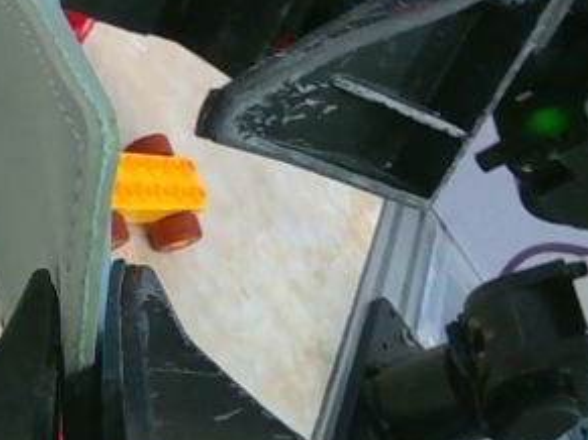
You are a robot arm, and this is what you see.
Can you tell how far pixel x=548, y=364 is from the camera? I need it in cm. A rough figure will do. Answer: around 51 centimeters
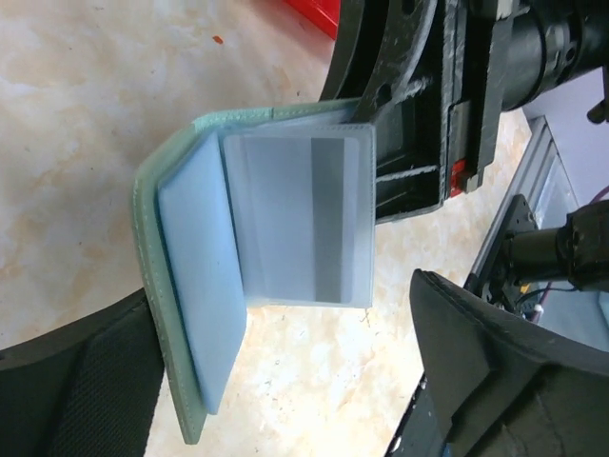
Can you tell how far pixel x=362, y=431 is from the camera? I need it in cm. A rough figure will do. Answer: around 31 centimeters
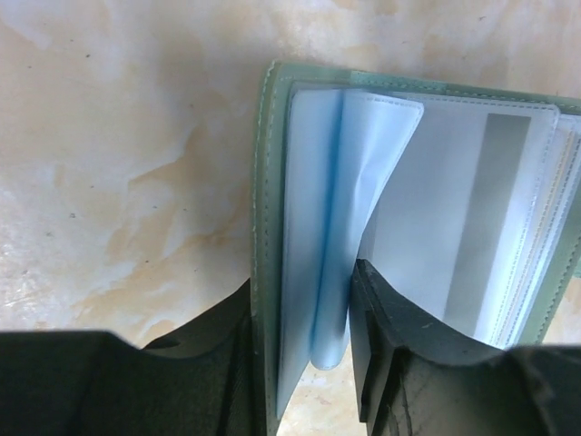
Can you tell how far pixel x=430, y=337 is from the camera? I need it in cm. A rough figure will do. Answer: around 7 centimeters
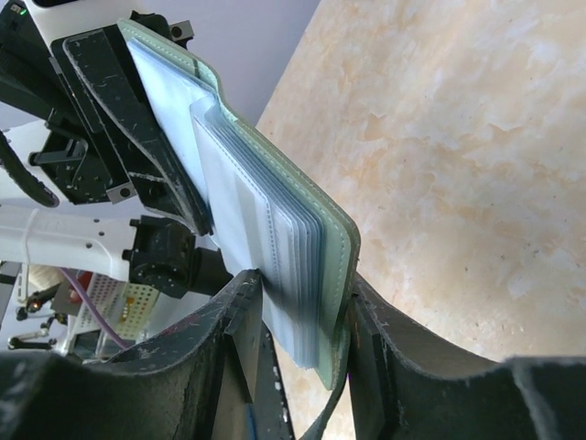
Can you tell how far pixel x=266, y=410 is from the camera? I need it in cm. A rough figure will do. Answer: around 41 centimeters
